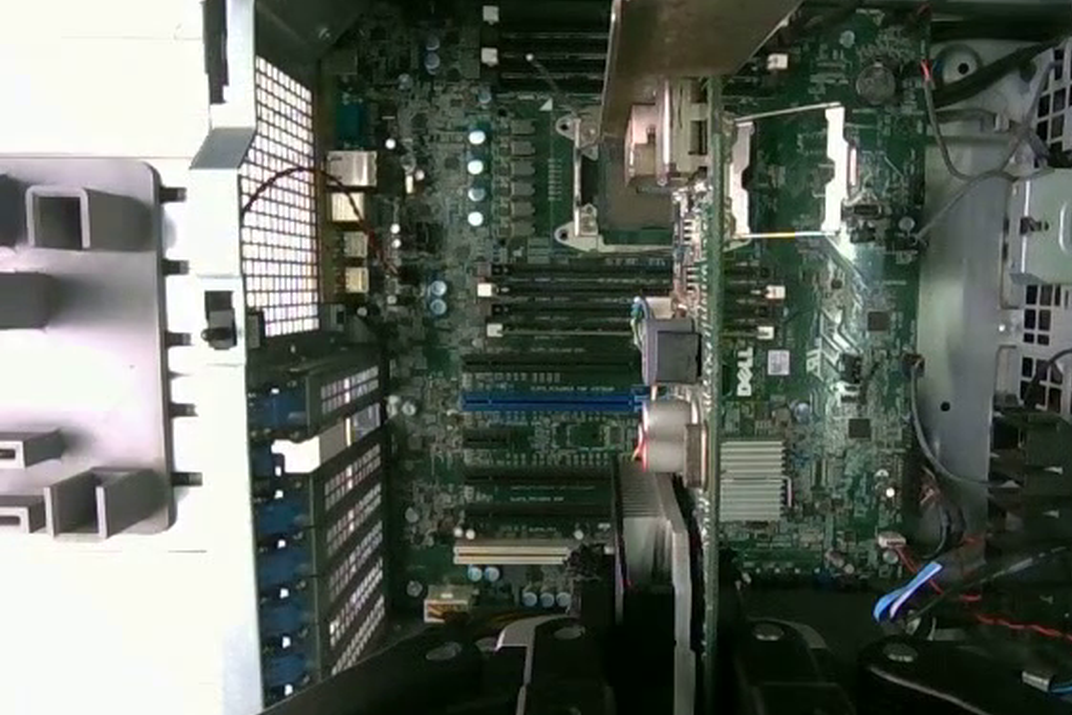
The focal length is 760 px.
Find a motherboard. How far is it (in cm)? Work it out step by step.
Position in the image: (503, 310)
Edges: (353, 313), (915, 301)
Apparent span = √((915 - 353)² + (313 - 301)²) = 562 px
Actual span ≈ 29.8 cm
Depth = focal length × actual span / apparent span = 760 × 29.8 / 562 = 40.3 cm
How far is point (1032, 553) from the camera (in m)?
0.342
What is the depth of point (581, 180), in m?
0.392
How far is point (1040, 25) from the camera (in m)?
0.400
